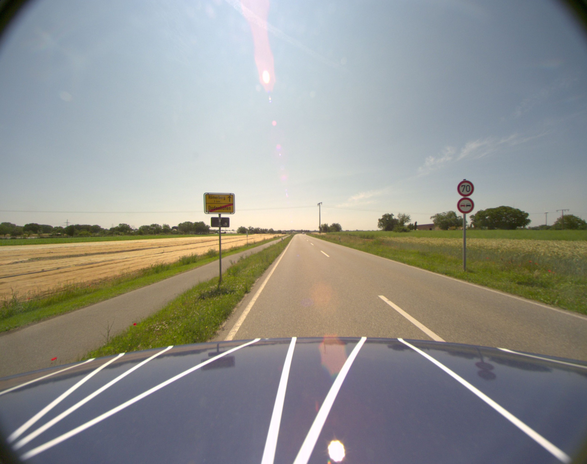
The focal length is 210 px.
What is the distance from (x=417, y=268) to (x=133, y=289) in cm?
1152

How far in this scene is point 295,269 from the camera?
30.5 ft

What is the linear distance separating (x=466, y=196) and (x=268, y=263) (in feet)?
27.9

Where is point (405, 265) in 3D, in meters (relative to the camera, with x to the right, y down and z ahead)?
(5.31, 1.49, 9.86)

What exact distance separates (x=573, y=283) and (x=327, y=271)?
22.5 feet

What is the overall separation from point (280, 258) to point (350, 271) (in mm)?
5888

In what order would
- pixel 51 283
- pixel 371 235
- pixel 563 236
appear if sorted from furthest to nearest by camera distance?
pixel 371 235 → pixel 563 236 → pixel 51 283

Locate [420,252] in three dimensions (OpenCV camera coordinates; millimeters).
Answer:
(8135, 1186, 13342)

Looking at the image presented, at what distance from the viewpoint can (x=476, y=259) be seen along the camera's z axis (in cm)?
958

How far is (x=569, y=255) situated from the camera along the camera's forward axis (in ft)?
21.6

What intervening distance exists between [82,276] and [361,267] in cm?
1600

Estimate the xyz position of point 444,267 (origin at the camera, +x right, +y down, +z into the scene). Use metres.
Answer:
(6.61, 1.45, 9.08)

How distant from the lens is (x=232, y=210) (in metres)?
6.65

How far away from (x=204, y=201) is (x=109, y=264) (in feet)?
56.7

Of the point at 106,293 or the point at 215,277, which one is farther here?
the point at 215,277

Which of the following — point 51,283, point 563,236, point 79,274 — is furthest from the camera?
point 563,236

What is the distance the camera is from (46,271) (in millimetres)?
15624

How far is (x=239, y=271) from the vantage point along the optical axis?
8408 millimetres

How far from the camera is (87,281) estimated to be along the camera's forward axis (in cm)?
1030

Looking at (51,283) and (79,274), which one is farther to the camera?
(79,274)

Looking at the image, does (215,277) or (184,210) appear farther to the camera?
(215,277)

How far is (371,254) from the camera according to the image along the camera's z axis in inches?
578

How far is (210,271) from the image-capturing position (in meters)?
11.4
